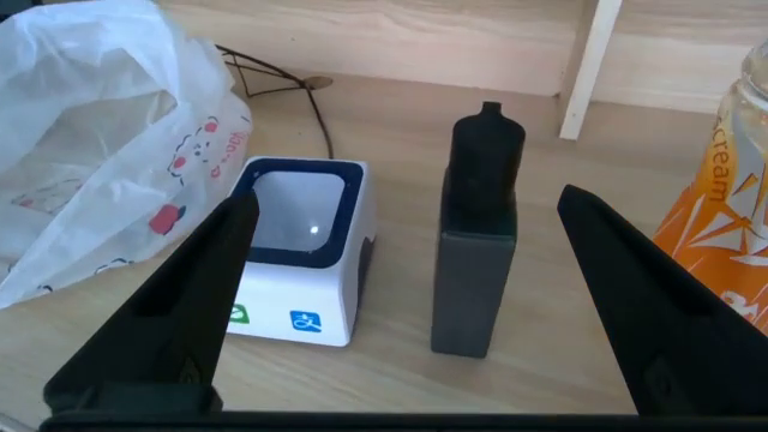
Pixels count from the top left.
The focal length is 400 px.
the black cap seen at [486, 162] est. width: 0.029 meters
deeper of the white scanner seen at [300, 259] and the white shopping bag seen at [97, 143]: the white shopping bag
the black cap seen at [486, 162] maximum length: 0.054 meters
